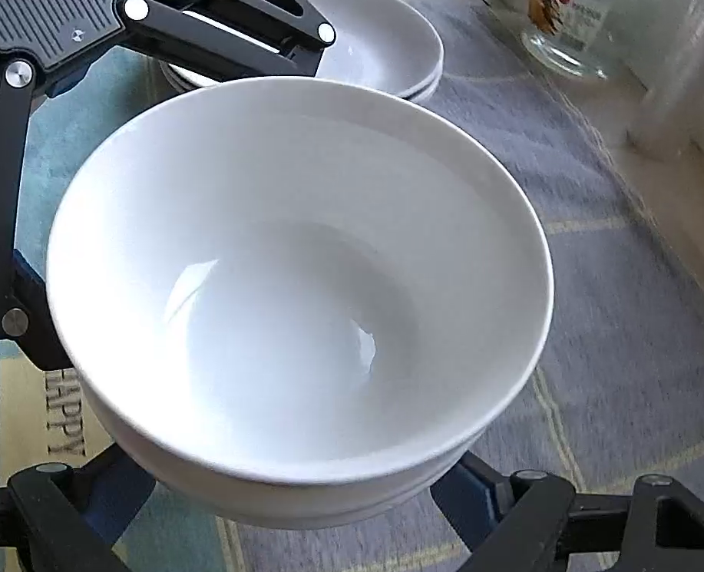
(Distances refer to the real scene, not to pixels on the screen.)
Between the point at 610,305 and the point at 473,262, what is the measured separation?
21.4 cm

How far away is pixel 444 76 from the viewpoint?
415 millimetres

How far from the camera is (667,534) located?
79mm

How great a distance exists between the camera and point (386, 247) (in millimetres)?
156

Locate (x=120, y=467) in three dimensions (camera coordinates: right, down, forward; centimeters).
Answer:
(-4.9, 3.9, 11.1)

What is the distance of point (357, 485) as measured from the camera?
0.09 meters

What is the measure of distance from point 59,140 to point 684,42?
0.45 metres

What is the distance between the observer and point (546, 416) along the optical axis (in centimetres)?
26.6

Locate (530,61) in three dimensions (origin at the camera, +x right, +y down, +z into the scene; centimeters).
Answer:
(15.7, -19.4, 45.1)

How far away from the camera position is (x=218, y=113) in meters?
0.14

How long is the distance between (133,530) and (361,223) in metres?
0.16

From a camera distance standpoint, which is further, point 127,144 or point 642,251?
point 642,251

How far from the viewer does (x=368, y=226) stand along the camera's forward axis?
157mm

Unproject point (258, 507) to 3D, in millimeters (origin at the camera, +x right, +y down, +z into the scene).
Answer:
(-16, 38, 93)

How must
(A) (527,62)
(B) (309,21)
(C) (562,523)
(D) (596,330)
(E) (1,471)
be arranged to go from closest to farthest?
(C) (562,523) → (B) (309,21) → (E) (1,471) → (D) (596,330) → (A) (527,62)

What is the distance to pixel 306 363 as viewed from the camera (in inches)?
5.69

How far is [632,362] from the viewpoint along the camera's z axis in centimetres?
29.2

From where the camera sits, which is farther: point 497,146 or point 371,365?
point 497,146

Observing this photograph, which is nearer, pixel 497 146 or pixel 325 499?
pixel 325 499

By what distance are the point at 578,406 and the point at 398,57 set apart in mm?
257

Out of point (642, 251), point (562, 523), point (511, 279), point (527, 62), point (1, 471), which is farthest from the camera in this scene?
point (527, 62)

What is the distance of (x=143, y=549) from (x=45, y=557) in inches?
6.28

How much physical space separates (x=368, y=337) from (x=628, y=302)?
233mm
